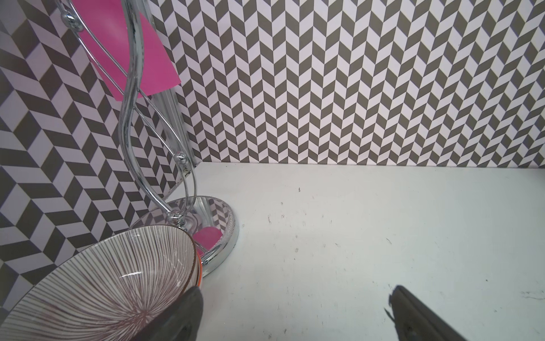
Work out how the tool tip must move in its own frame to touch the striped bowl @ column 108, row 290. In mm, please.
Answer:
left by 187 mm, down by 92 mm and forward by 66 mm
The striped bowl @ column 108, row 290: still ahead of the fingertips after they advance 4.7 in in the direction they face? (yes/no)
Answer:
no
